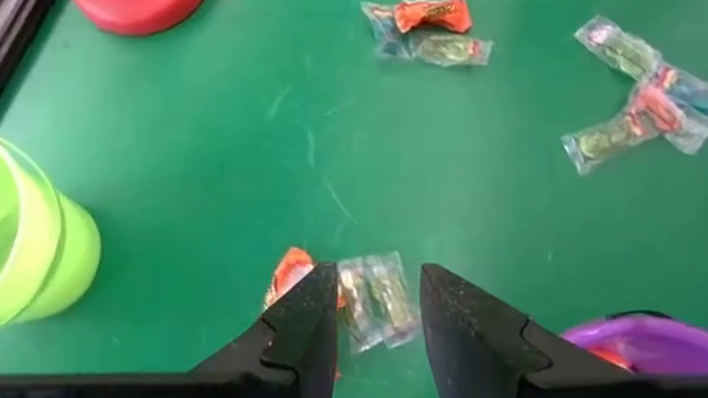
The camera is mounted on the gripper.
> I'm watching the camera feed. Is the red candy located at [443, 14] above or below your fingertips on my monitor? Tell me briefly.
The red candy located at [443, 14] appears above the fingertips in the picture.
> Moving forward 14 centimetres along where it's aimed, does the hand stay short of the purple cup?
nope
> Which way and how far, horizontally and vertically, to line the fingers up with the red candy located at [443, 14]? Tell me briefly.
Shift it 8.7 centimetres right and 8.3 centimetres up.
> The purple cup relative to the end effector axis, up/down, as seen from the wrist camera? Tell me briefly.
9.7 centimetres down relative to the gripper axis.
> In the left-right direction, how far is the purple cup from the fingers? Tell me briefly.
16.5 centimetres right, roughly.
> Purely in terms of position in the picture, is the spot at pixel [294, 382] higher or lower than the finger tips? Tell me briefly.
The spot at pixel [294, 382] is lower in the picture.
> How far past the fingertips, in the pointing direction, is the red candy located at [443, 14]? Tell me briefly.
About 36.0 centimetres, forward only.
